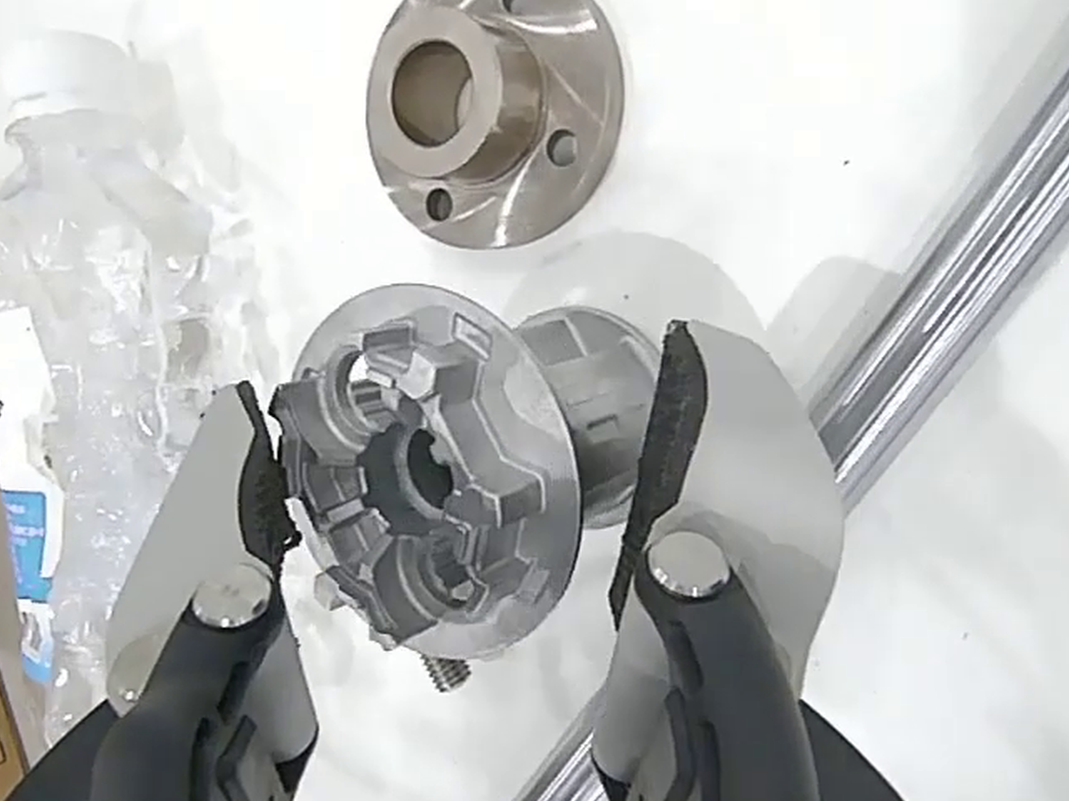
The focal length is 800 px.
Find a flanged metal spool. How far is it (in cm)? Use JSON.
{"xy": [496, 90], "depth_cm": 13.2}
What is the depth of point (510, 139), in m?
0.138
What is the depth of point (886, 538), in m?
0.138
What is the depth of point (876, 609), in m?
0.141
